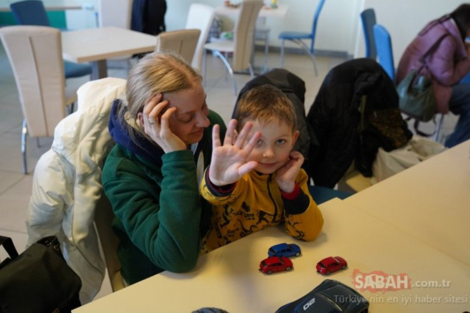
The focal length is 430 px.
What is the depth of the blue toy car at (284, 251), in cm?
105.0
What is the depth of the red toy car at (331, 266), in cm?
100.3
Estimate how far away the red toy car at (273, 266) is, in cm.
100.0
